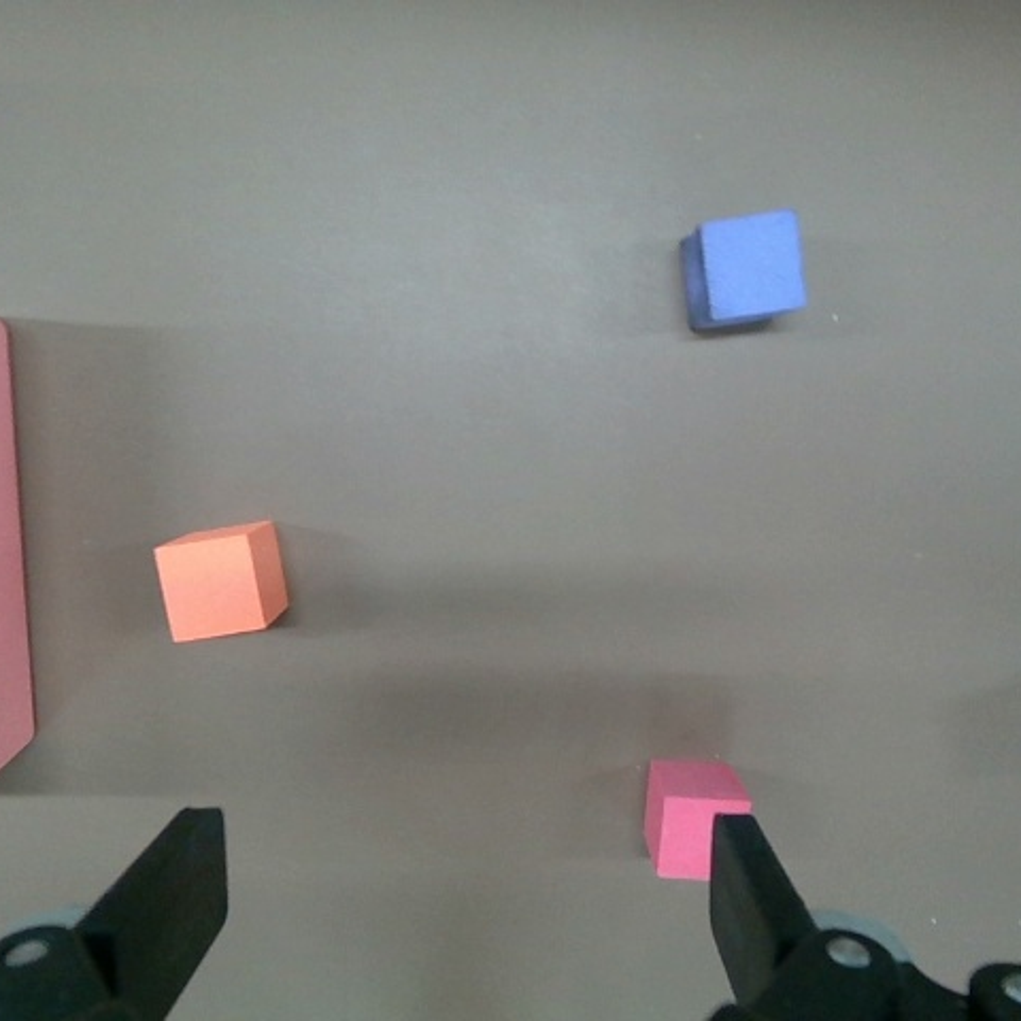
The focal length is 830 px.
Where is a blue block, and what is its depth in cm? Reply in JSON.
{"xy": [741, 264], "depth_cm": 49.6}
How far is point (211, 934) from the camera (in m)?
0.148
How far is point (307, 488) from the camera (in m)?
0.570
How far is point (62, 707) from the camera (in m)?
0.590
